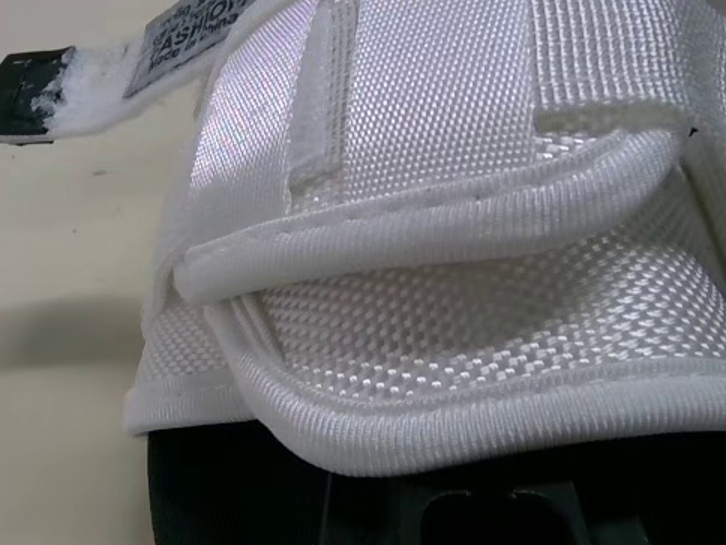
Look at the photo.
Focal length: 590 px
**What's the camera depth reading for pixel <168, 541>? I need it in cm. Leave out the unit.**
8.9

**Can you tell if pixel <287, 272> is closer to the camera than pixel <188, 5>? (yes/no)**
Yes

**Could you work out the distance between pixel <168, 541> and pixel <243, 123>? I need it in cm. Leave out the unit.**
6.2

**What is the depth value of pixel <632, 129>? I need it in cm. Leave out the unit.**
6.3

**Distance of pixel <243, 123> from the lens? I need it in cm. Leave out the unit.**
8.0

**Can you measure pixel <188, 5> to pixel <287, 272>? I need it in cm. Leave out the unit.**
6.9

